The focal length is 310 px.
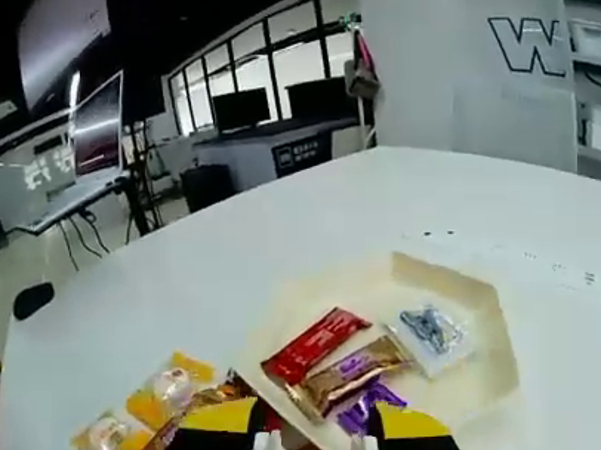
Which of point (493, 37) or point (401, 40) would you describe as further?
point (401, 40)

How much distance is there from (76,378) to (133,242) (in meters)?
0.39

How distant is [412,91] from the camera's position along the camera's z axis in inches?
92.88

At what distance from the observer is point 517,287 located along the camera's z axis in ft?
0.89

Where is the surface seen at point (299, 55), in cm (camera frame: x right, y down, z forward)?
(-2.7, -227.3, 373.6)

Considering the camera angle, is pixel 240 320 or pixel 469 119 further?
pixel 469 119

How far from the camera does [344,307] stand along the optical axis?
282mm

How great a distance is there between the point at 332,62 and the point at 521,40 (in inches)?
90.50

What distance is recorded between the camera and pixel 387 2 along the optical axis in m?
2.13

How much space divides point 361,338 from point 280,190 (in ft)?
1.73

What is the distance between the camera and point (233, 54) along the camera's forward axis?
14.671 feet

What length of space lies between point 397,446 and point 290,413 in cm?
11.9

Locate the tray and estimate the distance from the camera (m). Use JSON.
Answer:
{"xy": [484, 366], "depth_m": 0.178}

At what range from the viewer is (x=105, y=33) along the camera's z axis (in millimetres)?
419

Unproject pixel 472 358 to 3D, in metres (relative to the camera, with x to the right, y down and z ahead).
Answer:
(0.128, 0.096, 0.190)

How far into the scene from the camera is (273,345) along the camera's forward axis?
239 mm

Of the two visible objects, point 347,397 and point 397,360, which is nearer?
point 347,397

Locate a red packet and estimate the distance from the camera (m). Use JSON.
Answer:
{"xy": [316, 344], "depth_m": 0.232}

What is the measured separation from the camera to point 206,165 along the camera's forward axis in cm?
273.1
